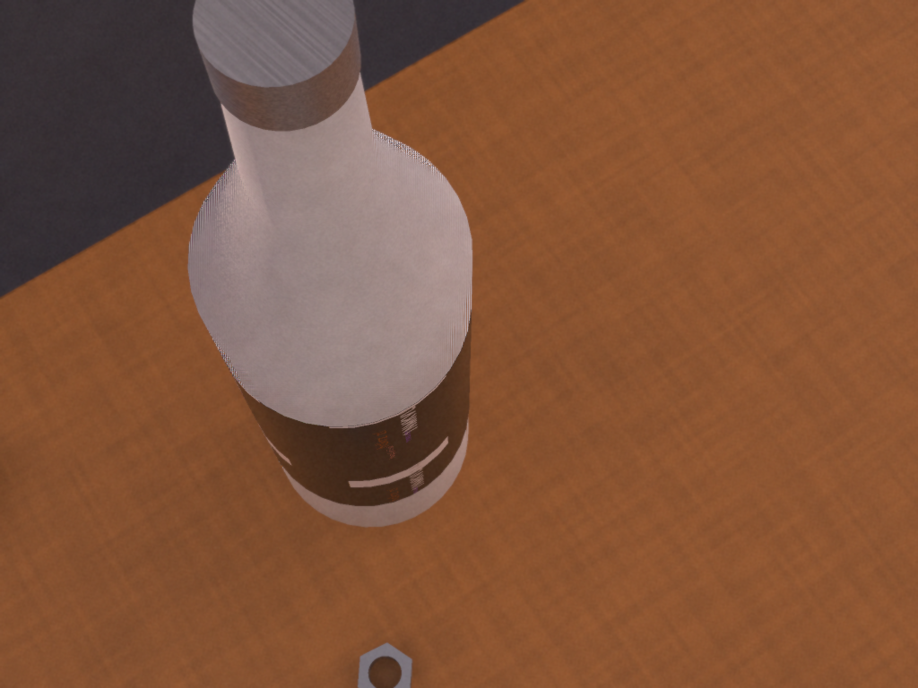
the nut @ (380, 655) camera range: 494mm
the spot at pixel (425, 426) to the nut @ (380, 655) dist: 124mm
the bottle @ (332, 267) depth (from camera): 311mm
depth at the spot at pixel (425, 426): 410mm
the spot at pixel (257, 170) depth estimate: 280mm
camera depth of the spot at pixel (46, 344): 544mm
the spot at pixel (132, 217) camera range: 1133mm
